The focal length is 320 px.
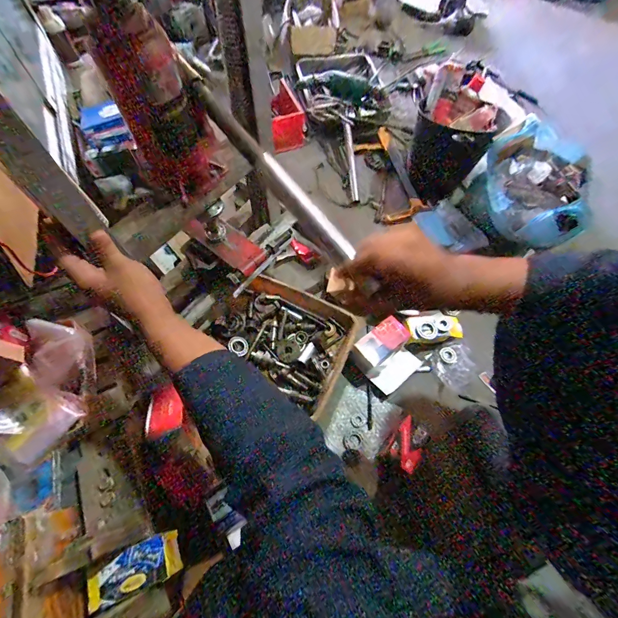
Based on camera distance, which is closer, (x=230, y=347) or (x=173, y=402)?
(x=173, y=402)

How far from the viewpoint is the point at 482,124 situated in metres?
0.851

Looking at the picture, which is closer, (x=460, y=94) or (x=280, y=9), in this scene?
(x=460, y=94)

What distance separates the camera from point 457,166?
2.869ft

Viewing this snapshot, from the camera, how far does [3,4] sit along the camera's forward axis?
2.872 ft

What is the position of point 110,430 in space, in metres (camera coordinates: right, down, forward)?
(-0.350, 0.215, 0.560)

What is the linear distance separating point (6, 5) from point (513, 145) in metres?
1.418

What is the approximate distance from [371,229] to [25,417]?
0.903 m

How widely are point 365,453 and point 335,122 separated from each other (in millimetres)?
1025

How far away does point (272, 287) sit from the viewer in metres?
0.815

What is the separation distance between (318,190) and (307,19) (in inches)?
34.80

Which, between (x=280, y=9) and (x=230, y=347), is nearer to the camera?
(x=230, y=347)

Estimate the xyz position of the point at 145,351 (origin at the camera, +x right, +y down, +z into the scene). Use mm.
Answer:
(-335, 88, 652)

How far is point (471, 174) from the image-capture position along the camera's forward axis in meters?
0.862

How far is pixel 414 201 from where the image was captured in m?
1.003

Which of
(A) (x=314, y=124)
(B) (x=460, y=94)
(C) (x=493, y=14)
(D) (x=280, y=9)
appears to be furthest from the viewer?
(C) (x=493, y=14)

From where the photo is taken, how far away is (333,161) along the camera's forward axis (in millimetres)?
1091

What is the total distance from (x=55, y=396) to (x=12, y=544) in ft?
0.695

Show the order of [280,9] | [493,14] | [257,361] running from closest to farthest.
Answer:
[257,361] → [280,9] → [493,14]

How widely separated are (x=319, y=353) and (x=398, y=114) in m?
1.074

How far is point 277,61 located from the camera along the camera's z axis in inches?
51.58

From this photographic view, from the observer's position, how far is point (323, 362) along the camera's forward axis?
2.470ft

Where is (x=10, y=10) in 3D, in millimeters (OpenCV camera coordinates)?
(-854, -853, 894)
